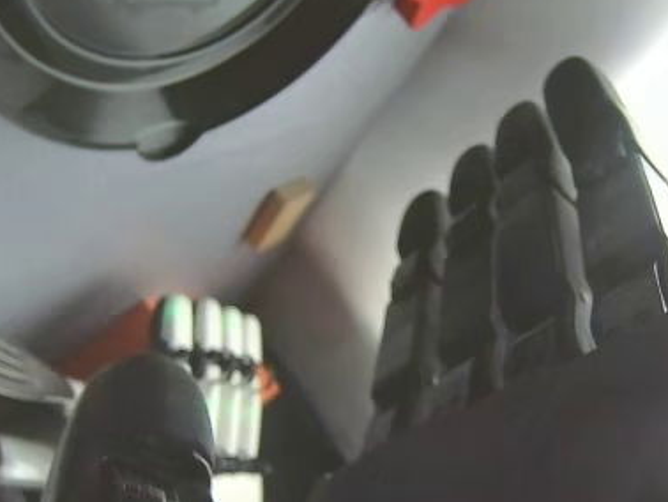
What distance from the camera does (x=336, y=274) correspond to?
1.682 ft

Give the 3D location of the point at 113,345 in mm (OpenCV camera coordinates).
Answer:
(-144, 64, 411)

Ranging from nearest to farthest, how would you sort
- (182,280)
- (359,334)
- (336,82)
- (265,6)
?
(265,6)
(336,82)
(182,280)
(359,334)

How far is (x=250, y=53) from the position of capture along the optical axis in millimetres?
248

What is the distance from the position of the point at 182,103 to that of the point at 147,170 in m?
0.060

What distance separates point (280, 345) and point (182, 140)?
0.393 m

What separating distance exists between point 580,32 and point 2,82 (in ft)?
0.968

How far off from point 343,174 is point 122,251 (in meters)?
0.182

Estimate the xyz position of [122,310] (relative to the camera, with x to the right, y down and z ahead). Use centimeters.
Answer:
(-13.5, 4.0, 40.5)

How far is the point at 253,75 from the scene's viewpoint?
0.821 feet

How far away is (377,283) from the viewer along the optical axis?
19.19 inches

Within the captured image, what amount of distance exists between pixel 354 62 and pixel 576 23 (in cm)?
13.3

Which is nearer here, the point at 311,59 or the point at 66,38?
the point at 66,38

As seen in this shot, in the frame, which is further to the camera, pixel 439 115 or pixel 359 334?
pixel 359 334

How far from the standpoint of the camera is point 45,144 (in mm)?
231

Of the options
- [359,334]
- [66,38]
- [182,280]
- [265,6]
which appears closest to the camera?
[66,38]

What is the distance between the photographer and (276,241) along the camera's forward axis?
0.449 metres

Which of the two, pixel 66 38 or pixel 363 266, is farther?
pixel 363 266

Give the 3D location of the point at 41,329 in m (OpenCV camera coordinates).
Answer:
(-0.161, 0.045, 0.352)

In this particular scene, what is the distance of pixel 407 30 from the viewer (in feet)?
1.111

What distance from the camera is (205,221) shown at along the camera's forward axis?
37.5 centimetres

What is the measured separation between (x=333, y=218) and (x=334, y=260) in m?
0.040

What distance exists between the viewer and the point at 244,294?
55.4 cm
